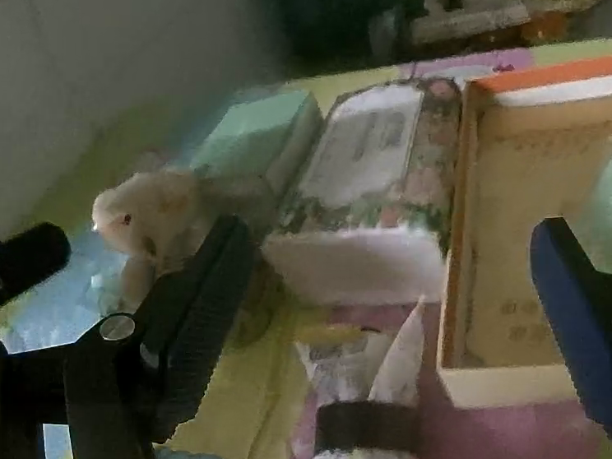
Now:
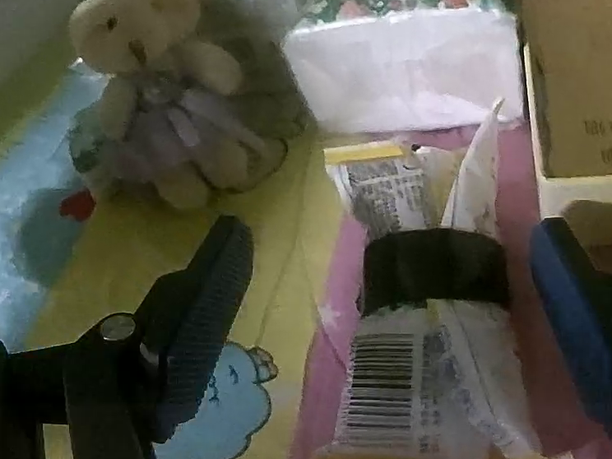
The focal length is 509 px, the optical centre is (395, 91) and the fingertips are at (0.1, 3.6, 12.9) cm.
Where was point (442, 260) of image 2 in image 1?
[366, 422]
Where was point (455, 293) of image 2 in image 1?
[374, 444]
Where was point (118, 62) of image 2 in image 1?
[134, 248]
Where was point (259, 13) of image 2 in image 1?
[245, 208]
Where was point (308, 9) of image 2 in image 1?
[279, 219]
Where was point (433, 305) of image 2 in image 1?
[357, 452]
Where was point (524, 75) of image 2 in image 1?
[445, 277]
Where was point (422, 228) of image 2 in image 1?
[354, 400]
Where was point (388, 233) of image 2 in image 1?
[331, 402]
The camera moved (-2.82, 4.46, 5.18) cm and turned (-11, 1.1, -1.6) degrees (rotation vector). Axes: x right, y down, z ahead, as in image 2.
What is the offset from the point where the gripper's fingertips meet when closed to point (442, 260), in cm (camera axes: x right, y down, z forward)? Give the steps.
In image 1: (366, 422)
Lens distortion: too large to triangulate
Estimated depth: about 12.1 cm
Right of the camera: about 1.2 cm
Down from the camera: about 4.2 cm
From the fingertips = (right, down, depth) - fingertips = (1.2, 4.2, 12.1) - (0.1, 3.6, 12.9) = (1.1, 0.6, -0.8) cm
Between the fingers? yes
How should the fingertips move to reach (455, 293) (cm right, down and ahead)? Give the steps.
In image 1: (374, 444)
Lens distortion: too large to triangulate
Estimated depth: about 11.6 cm
Right of the camera: about 1.4 cm
Down from the camera: about 4.9 cm
From the fingertips = (right, down, depth) - fingertips = (1.4, 4.9, 11.6) - (0.1, 3.6, 12.9) = (1.3, 1.3, -1.3) cm
Between the fingers? yes
